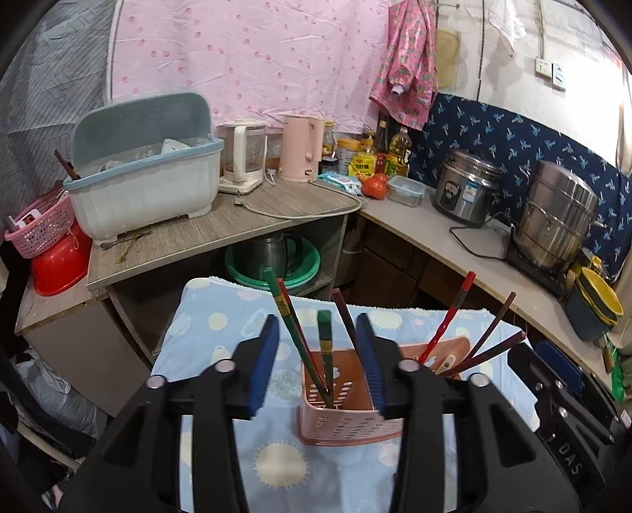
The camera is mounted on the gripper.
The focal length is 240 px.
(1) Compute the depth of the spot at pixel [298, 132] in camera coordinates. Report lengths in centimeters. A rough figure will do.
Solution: 76 cm or so.
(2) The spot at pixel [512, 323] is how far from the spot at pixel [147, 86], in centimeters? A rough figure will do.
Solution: I'd say 126 cm.
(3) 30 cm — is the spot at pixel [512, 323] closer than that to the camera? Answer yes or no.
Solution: No
